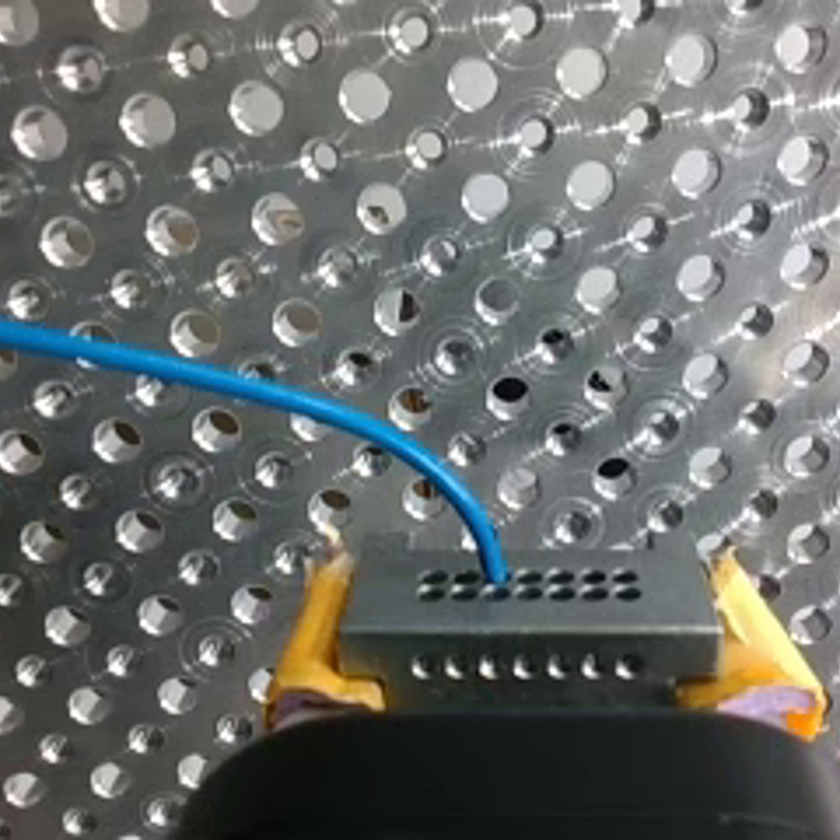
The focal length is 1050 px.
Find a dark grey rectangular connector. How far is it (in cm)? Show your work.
Pixel: (593, 635)
Opposite edges: (345, 621), (719, 640)
Span in pixels = √((719 − 345)² + (640 − 621)²) = 374 px
Real span ≈ 4.3 cm
Distance from the camera = focal length × real span / span in pixels = 1050 × 4.3 / 374 = 12.1 cm
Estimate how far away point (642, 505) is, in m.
0.223
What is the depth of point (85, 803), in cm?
24.4
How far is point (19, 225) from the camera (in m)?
0.200
